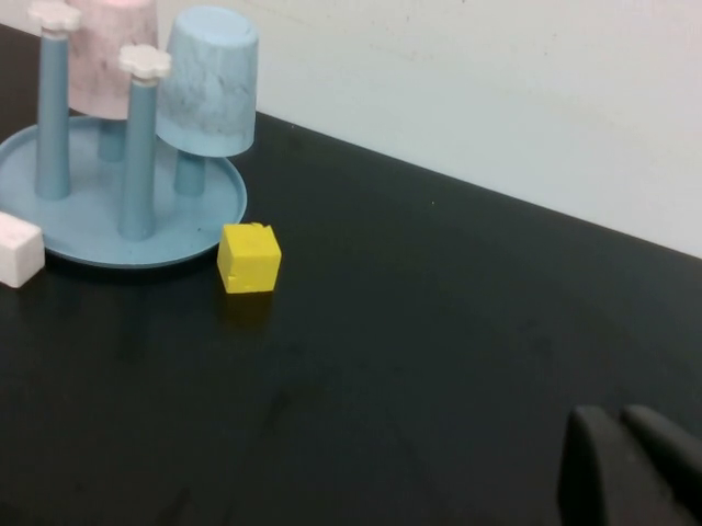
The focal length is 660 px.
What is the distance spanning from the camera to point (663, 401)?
1.331ft

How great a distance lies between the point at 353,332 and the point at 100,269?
145 mm

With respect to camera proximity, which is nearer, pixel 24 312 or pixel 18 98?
pixel 24 312

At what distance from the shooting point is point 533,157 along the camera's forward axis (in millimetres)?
518

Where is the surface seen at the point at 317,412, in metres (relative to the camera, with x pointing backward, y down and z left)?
(-0.333, 0.071, 0.012)

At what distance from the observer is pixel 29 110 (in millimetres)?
450

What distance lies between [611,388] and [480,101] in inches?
9.06

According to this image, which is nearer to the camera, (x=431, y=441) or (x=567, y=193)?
(x=431, y=441)

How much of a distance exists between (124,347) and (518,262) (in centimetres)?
27.7

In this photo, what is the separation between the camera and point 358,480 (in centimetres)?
31.1

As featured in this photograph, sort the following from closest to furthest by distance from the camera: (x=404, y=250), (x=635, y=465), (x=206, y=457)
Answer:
(x=635, y=465)
(x=206, y=457)
(x=404, y=250)

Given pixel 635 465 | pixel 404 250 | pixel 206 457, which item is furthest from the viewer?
pixel 404 250

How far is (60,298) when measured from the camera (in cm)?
34.4

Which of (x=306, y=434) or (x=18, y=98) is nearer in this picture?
(x=306, y=434)

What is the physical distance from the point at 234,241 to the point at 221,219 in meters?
0.045

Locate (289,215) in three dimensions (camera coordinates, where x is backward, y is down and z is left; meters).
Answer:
(-0.445, -0.038, 0.036)

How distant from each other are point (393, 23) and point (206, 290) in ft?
0.815

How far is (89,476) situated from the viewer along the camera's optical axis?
27.9cm

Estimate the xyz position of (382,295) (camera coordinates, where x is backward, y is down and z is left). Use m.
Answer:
(-0.410, 0.015, -0.025)

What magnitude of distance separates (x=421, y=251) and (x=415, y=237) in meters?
0.015

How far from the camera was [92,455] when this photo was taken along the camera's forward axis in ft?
0.940

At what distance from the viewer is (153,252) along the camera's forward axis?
0.378 meters

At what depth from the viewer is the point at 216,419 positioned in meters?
0.315
